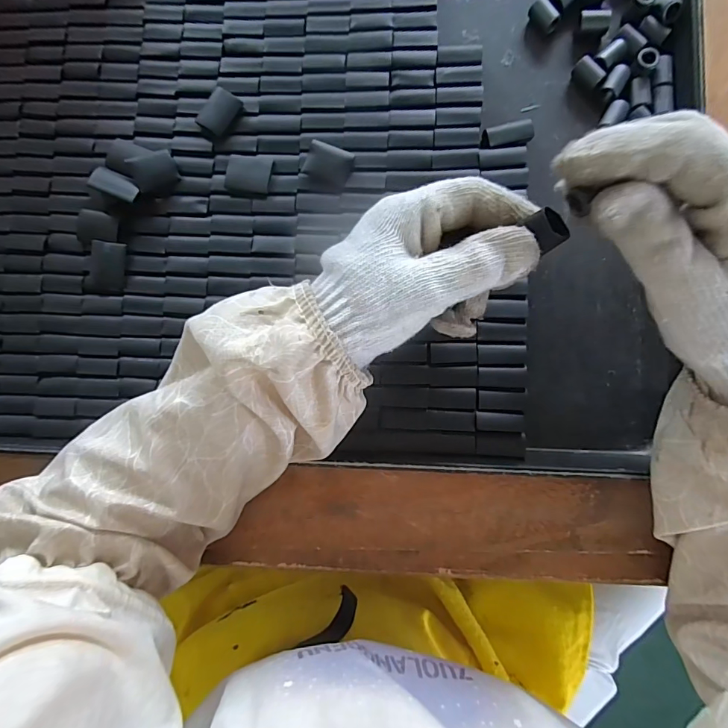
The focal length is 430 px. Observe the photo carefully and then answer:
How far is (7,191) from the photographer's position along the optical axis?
1.069 ft

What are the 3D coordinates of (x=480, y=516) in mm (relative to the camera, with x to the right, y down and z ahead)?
(80, 104, 295)

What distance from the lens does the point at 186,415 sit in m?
0.231

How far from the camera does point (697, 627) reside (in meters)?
0.266

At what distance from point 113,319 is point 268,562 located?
0.698ft

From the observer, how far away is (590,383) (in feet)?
0.960

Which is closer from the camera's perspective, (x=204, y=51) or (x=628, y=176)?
(x=628, y=176)

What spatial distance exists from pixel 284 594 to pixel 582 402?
1.082 ft

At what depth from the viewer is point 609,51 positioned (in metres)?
0.297

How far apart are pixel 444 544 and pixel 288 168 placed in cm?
28.7

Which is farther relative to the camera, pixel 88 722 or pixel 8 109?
pixel 8 109

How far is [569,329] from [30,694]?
13.33 inches

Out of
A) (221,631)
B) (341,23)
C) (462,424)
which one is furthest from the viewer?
(221,631)

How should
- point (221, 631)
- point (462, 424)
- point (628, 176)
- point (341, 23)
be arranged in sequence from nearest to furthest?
point (628, 176) → point (462, 424) → point (341, 23) → point (221, 631)

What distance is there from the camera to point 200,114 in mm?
316

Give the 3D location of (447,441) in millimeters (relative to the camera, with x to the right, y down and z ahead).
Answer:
(55, 52, 288)

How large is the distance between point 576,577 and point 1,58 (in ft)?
1.917

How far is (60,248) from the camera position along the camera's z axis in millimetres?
318

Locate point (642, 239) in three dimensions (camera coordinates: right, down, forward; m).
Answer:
(0.117, -0.052, 0.180)

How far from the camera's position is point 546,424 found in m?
0.287

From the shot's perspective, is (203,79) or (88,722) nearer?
(88,722)

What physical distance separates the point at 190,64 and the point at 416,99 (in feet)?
0.569

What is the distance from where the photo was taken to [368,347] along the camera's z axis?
21.7cm
